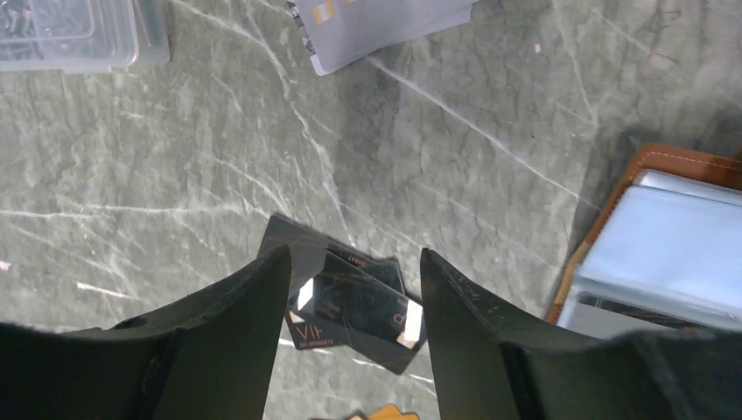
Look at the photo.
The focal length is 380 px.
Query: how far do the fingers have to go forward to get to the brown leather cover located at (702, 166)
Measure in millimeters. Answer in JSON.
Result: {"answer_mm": 42}
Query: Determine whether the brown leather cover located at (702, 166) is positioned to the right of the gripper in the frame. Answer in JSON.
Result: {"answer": true}
